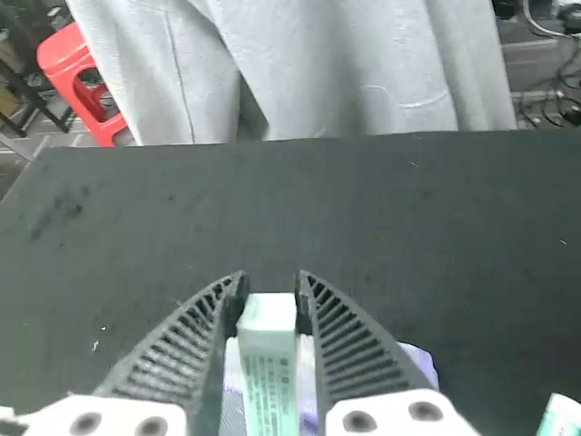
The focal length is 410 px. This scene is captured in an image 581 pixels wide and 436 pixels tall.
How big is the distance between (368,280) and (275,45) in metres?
0.40

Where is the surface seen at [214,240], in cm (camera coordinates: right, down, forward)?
(-7.6, 3.0, 44.5)

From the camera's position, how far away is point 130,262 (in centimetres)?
47.2

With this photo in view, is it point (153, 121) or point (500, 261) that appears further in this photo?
point (153, 121)

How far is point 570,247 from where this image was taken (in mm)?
321

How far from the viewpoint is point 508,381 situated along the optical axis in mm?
294

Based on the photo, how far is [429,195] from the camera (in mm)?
381

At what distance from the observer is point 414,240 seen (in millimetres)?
367

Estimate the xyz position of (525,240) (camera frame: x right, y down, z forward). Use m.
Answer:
(0.194, 0.022, 0.335)

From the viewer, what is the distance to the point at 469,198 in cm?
36.7

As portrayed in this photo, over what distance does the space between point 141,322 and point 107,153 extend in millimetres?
270

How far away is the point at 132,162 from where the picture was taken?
1.818 ft

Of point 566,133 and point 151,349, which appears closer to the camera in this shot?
point 151,349

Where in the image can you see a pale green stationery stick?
(270, 364)

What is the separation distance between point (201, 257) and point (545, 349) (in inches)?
12.40

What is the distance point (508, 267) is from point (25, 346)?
50.4 centimetres

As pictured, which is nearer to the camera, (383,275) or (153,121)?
(383,275)

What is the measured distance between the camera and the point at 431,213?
37.3 cm
